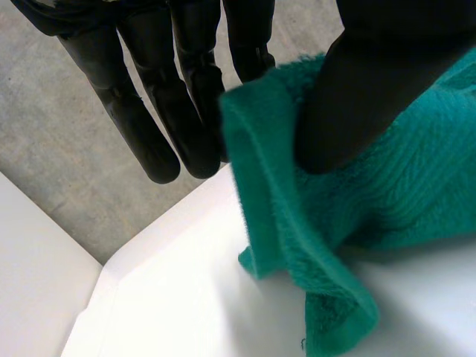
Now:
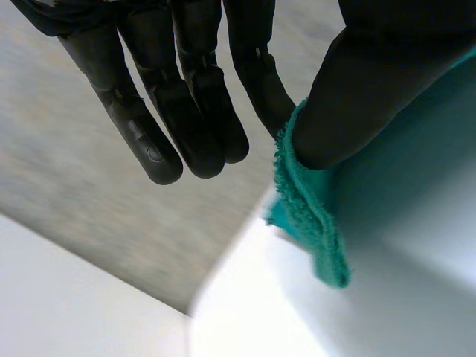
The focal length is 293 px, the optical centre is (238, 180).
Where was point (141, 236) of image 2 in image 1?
[78, 178]
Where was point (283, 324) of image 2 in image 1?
[170, 281]
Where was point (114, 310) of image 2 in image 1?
[27, 237]
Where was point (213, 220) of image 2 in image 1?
[153, 183]
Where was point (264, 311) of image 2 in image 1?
[161, 269]
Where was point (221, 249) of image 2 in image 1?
[153, 213]
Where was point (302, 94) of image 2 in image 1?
hidden
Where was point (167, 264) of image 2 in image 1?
[97, 212]
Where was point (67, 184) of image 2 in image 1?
[16, 104]
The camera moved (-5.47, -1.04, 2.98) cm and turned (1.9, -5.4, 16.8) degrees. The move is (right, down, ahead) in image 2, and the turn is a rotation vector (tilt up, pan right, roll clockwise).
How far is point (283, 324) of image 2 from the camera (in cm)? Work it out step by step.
Match in image 1: (170, 281)
Lens distortion: small
Corrected for the turn = (170, 281) rotated by (-1.9, 5.4, -16.8) degrees = (231, 302)
Parallax in x = 231 − 283 = -52 px
Pixels from centre = 231 − 238 = -7 px
Depth = (focal length × move right − pixels from centre × move ahead) ÷ parallax = (293 × (-5.47) − (-7) × 2.98) ÷ (-52) = (-1602.71 − (-20.86)) ÷ (-52) = -1581.85 ÷ (-52) = 30.4 cm
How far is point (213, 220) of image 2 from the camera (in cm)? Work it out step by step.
Match in image 1: (153, 183)
Lens distortion: small
Corrected for the turn = (153, 183) rotated by (-1.9, 5.4, -16.8) degrees = (187, 212)
Parallax in x = 187 − 213 = -26 px
Pixels from centre = 187 − 238 = -51 px
Depth = (focal length × move right − pixels from centre × move ahead) ÷ parallax = (293 × (-5.47) − (-51) × 2.98) ÷ (-26) = (-1602.71 − (-151.98)) ÷ (-26) = -1450.73 ÷ (-26) = 55.8 cm
